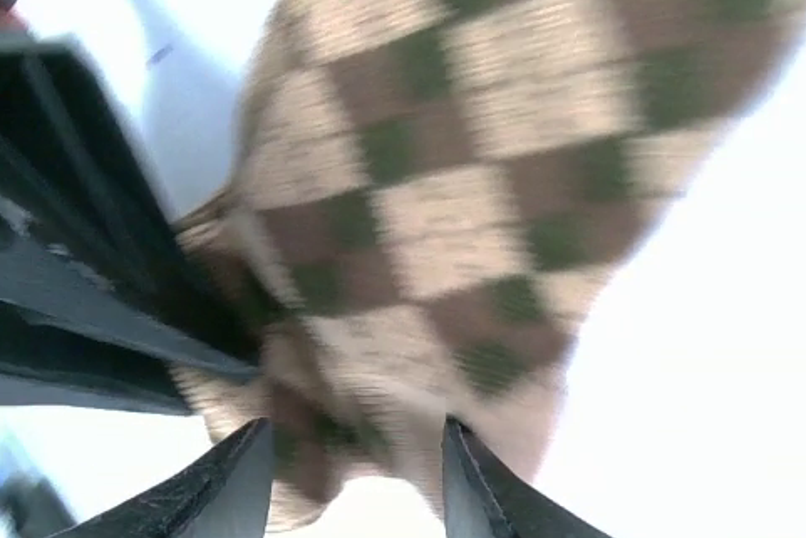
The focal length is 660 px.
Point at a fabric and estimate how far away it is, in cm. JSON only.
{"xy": [475, 128], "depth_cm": 11.4}
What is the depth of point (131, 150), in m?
0.143
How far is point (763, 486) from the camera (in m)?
0.132
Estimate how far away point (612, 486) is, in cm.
15.3
